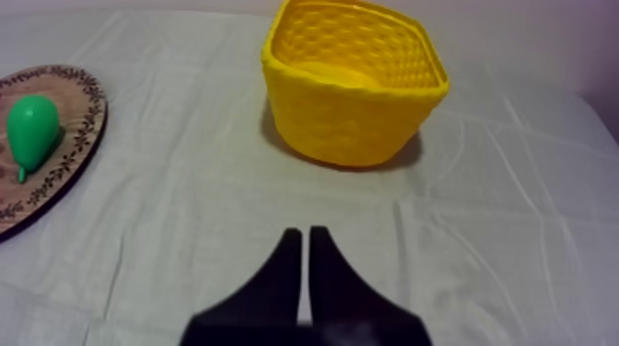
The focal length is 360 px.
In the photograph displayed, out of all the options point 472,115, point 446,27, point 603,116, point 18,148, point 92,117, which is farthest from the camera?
point 603,116

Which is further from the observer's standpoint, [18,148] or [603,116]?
[603,116]

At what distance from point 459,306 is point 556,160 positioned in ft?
1.091

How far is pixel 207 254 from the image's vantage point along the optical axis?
0.280 metres

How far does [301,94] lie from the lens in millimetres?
297

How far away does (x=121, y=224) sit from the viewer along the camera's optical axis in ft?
0.919

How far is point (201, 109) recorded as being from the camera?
0.397 m

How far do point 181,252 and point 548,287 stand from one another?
36.2 cm

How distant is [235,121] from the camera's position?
39.2cm

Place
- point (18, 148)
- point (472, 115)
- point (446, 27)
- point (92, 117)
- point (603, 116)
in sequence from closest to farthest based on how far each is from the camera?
point (18, 148) → point (92, 117) → point (472, 115) → point (446, 27) → point (603, 116)

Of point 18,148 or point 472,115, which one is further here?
point 472,115

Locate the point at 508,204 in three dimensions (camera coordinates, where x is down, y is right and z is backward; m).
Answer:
(0.036, 0.222, -0.380)

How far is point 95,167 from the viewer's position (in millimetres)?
314

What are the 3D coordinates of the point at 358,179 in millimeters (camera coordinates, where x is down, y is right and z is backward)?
(6, 40, -366)

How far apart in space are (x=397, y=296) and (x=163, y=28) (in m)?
0.532

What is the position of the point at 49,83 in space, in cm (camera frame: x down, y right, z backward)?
(-12.6, -37.5, -38.0)

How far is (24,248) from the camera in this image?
0.237 metres

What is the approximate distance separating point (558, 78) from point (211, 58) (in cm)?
71.7

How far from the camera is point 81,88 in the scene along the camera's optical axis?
1.236ft

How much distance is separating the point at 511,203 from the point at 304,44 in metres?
0.334

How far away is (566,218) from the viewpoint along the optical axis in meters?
0.384

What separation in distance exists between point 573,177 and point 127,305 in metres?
0.584

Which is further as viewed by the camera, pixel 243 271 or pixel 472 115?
pixel 472 115
